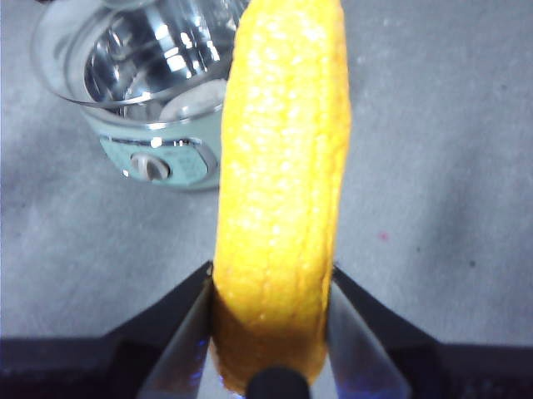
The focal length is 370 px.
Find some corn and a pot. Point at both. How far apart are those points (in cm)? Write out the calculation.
Corn: at (282, 191), depth ≈ 9.7 cm
Pot: at (155, 125), depth ≈ 34.9 cm
Offset across the image ≈ 13.0 cm
Depth offset = 34.9 − 9.7 = 25.2 cm
Straight-line distance = √(offset across the image² + depth offset²) = √(13.0² + 25.2²) = 28.4 cm
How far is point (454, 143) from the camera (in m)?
0.452
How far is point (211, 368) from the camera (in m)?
0.371
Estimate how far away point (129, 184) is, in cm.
48.2
